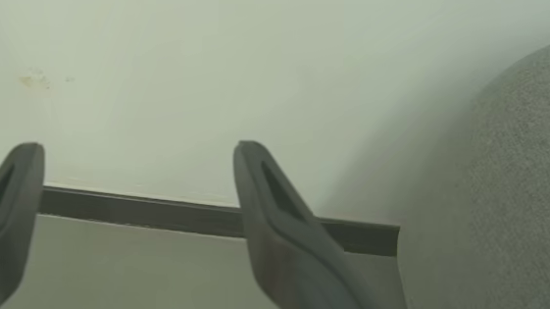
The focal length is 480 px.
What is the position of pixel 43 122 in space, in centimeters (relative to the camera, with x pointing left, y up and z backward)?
(24.8, 3.5, -48.4)

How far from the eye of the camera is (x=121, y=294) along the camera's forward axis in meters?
0.508

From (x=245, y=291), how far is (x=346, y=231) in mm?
132

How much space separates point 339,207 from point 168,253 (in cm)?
20.1

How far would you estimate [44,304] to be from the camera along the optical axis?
1.591ft

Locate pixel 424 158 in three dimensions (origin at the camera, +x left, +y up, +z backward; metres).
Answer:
(-0.140, -0.003, -0.505)

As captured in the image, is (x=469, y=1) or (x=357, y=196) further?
(x=357, y=196)

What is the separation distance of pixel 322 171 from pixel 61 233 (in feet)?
1.044

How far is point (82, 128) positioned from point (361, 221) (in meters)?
0.324

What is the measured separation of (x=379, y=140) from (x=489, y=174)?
16.5 cm

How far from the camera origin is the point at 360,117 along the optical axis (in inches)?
18.65

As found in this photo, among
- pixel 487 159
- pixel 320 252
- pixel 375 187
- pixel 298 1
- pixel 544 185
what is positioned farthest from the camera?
pixel 375 187

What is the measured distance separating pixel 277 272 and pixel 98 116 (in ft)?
1.422

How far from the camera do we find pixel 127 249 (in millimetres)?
552

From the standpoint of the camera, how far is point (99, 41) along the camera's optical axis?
421 millimetres

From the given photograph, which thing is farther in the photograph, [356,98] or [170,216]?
[170,216]

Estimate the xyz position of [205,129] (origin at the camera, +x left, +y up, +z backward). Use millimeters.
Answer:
(69, 25, -488)

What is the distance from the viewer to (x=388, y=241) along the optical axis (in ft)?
1.902

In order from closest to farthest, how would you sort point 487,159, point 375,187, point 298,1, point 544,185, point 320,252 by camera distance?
point 320,252, point 544,185, point 487,159, point 298,1, point 375,187

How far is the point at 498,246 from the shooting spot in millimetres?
311

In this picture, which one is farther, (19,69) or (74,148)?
(74,148)

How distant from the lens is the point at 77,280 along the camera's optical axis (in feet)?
1.685

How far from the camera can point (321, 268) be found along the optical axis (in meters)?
0.083
